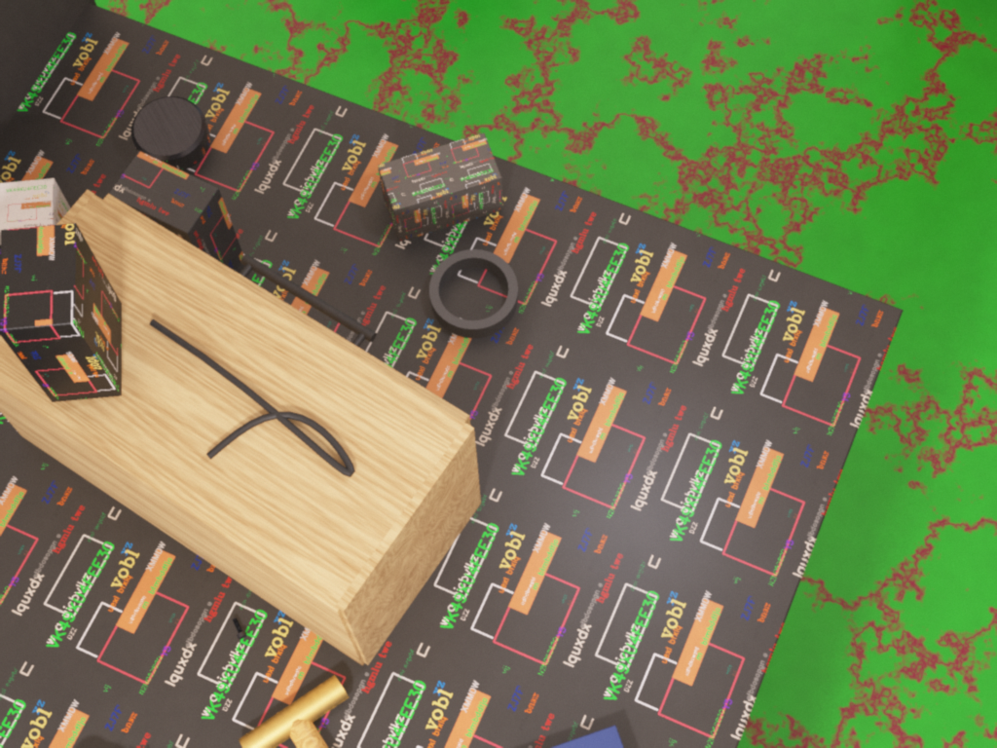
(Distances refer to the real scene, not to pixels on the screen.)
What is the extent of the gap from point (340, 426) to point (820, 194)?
1.367 metres

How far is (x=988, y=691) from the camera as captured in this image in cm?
220.8

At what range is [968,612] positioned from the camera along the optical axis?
2254 mm

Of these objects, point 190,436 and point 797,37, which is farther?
point 797,37

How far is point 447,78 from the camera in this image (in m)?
2.631

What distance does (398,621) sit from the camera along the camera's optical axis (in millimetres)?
1543

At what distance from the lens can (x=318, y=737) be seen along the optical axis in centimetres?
148.0

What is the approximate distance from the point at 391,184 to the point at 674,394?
1.243 ft

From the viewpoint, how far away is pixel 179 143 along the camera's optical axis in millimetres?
1725

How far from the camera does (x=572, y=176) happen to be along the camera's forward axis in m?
2.551

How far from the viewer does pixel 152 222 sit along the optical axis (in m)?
1.489

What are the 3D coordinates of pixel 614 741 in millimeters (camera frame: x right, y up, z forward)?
(112, -353, 1469)

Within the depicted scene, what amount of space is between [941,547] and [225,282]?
1295mm

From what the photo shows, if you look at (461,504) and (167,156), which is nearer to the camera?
(461,504)

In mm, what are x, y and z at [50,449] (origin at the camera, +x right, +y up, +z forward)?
(-462, -78, 1578)

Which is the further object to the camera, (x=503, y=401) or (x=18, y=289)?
(x=503, y=401)

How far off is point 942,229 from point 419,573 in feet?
4.423
